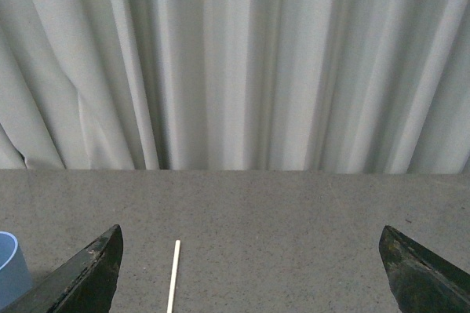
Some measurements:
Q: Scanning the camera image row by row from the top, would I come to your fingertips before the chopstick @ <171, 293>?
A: yes
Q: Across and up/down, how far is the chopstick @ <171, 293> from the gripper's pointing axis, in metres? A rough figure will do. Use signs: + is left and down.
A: (0.07, 0.28)
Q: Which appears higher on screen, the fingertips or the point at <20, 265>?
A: the fingertips
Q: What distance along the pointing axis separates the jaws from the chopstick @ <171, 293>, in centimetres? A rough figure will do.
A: 19
